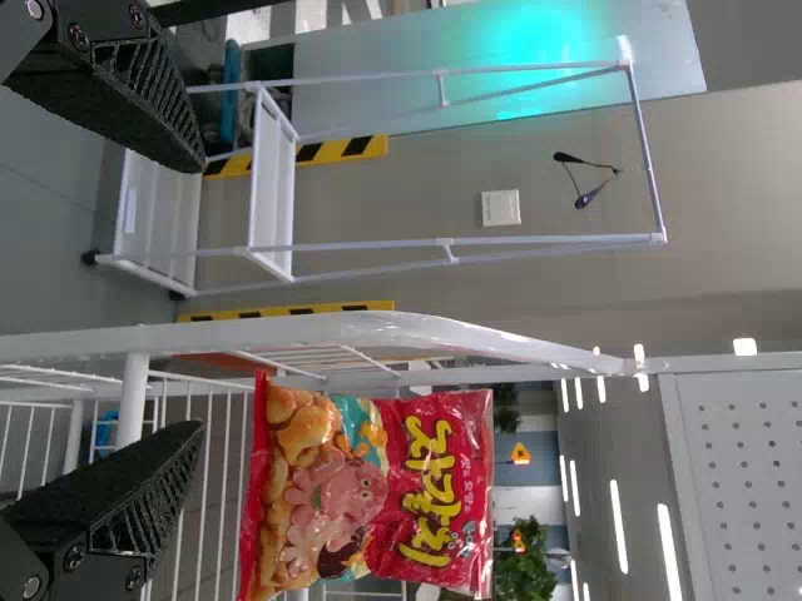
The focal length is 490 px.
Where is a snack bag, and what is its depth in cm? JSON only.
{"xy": [366, 485], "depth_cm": 38.3}
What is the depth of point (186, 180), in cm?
175.1
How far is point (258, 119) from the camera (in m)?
1.481
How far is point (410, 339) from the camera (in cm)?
25.8
